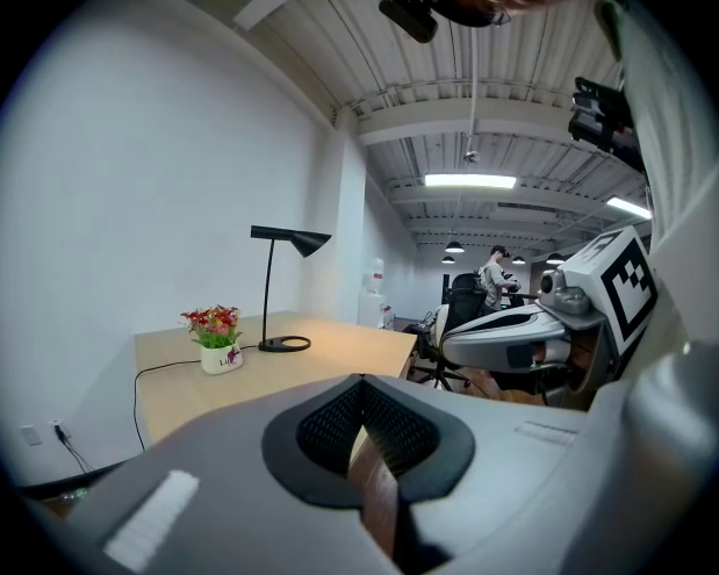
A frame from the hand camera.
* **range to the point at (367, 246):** 283cm
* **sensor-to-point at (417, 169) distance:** 277cm
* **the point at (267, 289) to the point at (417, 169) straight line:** 338cm
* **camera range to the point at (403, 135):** 152cm
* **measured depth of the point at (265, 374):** 43cm
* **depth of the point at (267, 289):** 60cm
